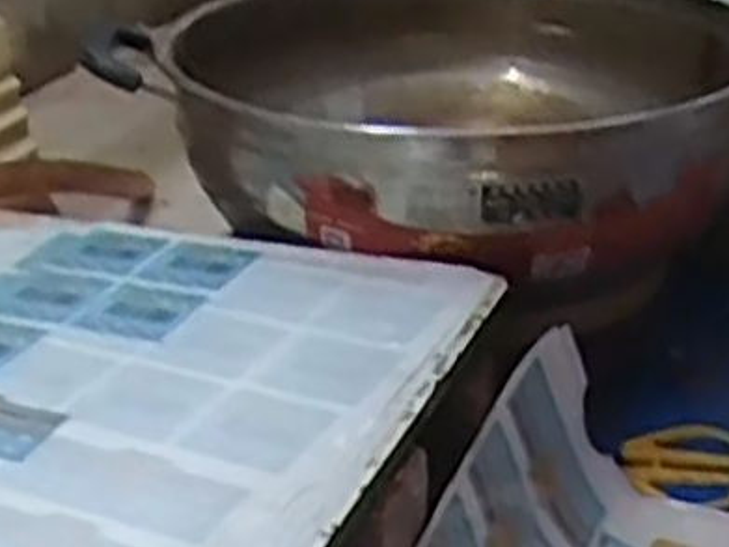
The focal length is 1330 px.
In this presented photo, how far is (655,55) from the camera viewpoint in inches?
30.71

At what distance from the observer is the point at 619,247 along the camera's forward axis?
2.039ft

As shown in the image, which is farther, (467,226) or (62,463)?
(467,226)

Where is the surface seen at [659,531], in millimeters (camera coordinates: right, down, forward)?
(141, 123, 626)

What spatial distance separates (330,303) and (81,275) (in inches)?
5.11

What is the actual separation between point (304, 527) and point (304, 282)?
0.17 m

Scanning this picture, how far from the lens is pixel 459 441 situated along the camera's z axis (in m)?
0.54

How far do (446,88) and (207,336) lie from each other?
30.8 cm

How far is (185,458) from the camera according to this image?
0.48 m

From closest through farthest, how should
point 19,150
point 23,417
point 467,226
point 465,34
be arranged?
1. point 23,417
2. point 467,226
3. point 19,150
4. point 465,34

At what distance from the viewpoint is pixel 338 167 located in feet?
1.97

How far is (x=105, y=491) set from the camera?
468 mm

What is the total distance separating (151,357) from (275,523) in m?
0.13

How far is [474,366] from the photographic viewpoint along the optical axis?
1.849 ft

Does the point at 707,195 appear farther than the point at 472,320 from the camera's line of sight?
Yes

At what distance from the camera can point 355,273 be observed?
1.972 ft

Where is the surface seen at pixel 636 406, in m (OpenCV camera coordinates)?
(0.166, 0.081, 0.801)

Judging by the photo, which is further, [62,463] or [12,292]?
[12,292]

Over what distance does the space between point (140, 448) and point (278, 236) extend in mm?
175

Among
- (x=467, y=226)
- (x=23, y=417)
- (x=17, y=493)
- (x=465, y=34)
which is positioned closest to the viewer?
(x=17, y=493)

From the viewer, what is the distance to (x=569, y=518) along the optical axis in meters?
0.61

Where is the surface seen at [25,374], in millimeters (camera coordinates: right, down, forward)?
(-138, 41, 547)

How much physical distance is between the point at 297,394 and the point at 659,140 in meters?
0.20
